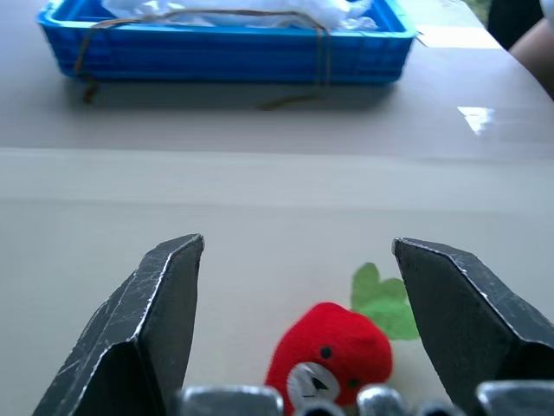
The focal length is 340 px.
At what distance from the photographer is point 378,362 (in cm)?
14.2

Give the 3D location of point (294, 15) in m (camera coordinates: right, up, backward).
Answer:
(0.020, 0.171, -0.301)

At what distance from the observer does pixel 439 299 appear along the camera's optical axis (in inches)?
3.11

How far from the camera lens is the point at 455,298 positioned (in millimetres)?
73

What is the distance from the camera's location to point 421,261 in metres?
0.088

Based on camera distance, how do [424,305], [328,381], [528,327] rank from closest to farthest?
[528,327] < [424,305] < [328,381]

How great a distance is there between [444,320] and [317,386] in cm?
8.0

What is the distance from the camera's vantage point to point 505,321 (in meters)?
0.061

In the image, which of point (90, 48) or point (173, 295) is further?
point (90, 48)

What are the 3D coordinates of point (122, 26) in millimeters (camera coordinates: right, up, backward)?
(-123, 148, -277)

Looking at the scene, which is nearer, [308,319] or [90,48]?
[308,319]

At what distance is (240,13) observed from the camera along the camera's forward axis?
0.988 feet

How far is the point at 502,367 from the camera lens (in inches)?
2.38

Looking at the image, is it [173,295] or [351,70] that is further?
[351,70]

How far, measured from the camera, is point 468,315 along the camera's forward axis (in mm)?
68

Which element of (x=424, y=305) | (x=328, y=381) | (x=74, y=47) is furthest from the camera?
(x=74, y=47)

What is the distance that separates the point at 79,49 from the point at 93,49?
1.2cm

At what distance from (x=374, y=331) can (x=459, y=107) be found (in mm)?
274

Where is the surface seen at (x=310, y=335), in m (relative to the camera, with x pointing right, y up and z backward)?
(0.016, -0.055, -0.147)

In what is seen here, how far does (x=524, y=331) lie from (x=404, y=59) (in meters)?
0.320

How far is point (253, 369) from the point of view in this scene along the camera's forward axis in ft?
0.501
